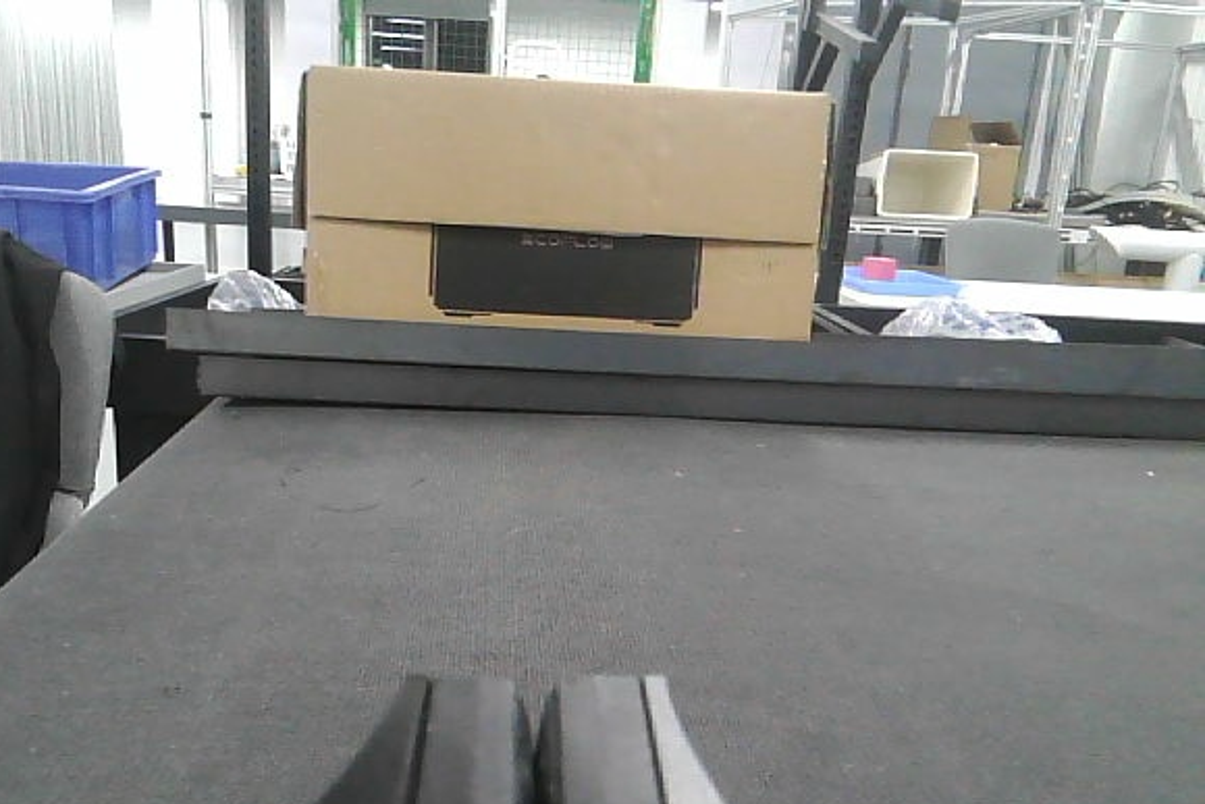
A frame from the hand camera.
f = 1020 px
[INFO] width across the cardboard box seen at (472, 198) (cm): 21
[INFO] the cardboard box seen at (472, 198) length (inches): 18
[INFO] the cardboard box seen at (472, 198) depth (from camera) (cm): 89
